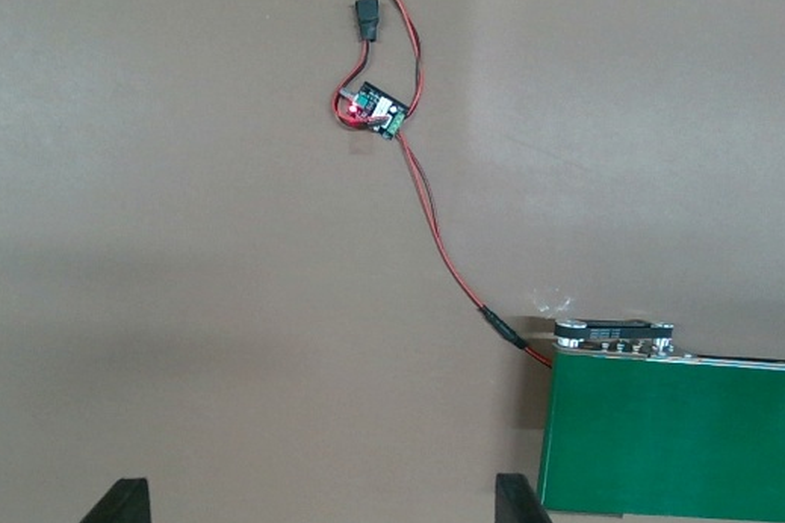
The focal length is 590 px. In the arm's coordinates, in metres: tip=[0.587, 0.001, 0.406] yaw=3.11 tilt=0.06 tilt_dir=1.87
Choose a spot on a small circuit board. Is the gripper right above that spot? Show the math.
Small circuit board: pixel (369, 109)
Where the gripper would land: (344, 270)
Error right in the image ≈ 0.027 m
Error up in the image ≈ 0.152 m
Image right, in the arm's axes = (cos(yaw), sin(yaw)) = (cos(3.11), sin(3.11)) = (-1.000, 0.032)
Image up, in the arm's axes = (-sin(yaw), cos(yaw)) = (-0.032, -1.000)
Move = error right · image right + error up · image up = 0.027 · (-1.000, 0.032) + 0.152 · (-0.032, -1.000) = (-0.032, -0.151) m
New position = tip + move = (0.587, 0.001) + (-0.032, -0.151) = (0.555, -0.150) m
Distance to move = √((-0.032)² + (-0.151)²) = 0.154 m
Lined up (within 0.02 m)? 0.154 ≥ 0.02, so no
